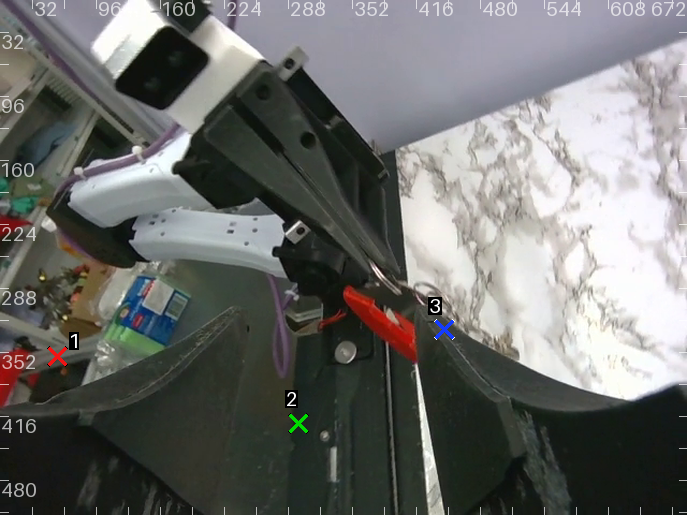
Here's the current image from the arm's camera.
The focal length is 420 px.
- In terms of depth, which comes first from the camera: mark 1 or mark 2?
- Mark 2.
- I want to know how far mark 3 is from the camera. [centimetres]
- 11.5 centimetres.
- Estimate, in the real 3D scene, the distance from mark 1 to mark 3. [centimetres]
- 94.7 centimetres.
